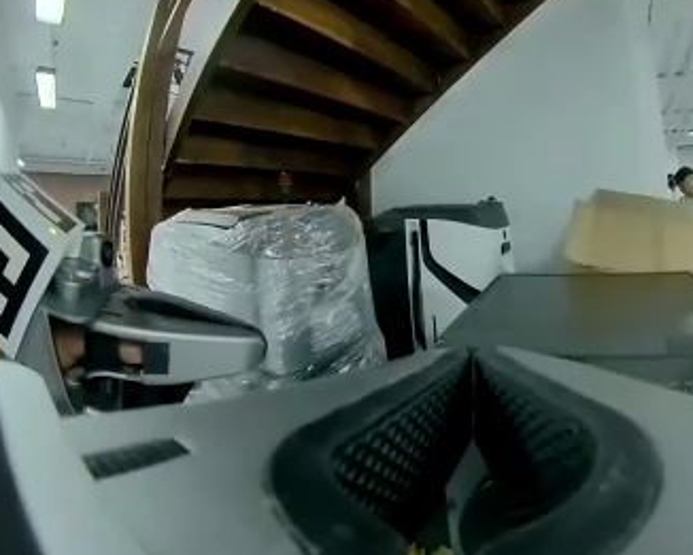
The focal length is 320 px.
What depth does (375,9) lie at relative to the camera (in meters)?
1.06

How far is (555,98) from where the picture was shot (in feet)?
3.85

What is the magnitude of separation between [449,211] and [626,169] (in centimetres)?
91.3

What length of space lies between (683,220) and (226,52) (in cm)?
171.3

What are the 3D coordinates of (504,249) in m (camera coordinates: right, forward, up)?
(0.692, 1.326, 0.100)

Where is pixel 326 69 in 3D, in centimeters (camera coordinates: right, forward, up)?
(-15.3, 131.3, 91.0)

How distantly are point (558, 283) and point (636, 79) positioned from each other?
122.4cm

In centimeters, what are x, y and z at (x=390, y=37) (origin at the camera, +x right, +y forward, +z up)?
(12.2, 125.5, 110.6)

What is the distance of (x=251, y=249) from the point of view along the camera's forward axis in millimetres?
826

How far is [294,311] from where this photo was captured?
88.9 centimetres

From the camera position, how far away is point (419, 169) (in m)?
1.82

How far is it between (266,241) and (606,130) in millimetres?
1524

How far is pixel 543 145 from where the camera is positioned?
1282mm

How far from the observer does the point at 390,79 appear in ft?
4.88

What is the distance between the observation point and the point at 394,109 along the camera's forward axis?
166.0 centimetres

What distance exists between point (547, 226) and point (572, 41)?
1.01m

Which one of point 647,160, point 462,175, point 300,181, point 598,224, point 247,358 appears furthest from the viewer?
point 300,181

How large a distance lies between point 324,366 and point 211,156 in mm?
1111

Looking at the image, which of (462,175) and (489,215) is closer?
(489,215)

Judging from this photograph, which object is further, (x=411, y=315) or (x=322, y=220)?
(x=411, y=315)

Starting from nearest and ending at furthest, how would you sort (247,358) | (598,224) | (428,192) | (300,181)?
(247,358), (598,224), (428,192), (300,181)

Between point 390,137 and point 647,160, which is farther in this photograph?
point 390,137

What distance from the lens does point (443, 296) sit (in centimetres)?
131.1
